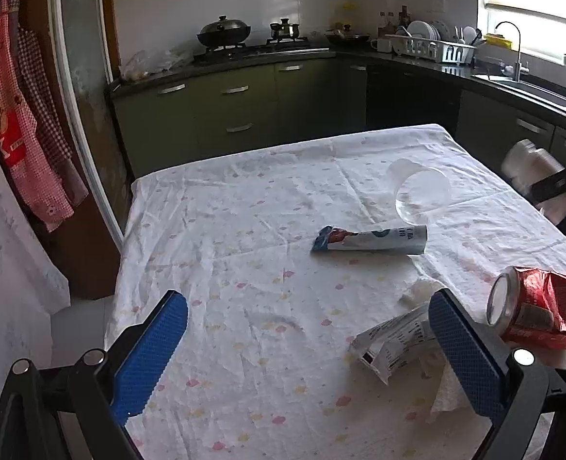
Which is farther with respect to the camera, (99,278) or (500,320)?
(99,278)

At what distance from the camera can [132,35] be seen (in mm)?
1384

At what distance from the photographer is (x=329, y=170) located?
0.47m

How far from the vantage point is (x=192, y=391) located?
0.682ft

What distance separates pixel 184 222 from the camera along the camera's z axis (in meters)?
0.39

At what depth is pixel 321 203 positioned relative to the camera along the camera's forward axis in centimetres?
39.4

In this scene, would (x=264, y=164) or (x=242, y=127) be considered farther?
(x=242, y=127)

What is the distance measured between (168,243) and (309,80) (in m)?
1.43

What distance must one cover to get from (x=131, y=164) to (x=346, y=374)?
1522mm

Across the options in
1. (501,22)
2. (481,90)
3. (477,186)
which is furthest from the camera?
(501,22)

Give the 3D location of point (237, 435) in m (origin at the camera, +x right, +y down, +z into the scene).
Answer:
(-0.035, 0.150, 0.178)

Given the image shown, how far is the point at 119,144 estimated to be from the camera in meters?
1.31

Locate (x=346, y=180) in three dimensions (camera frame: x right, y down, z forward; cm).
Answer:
(9.4, -7.4, 43.9)

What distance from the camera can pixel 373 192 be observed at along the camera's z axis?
40.5 cm

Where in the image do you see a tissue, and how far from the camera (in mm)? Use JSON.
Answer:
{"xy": [450, 397], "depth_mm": 158}

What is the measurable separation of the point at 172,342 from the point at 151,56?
5.733 ft

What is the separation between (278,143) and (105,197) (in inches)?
39.78

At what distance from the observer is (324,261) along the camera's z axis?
1.020 feet
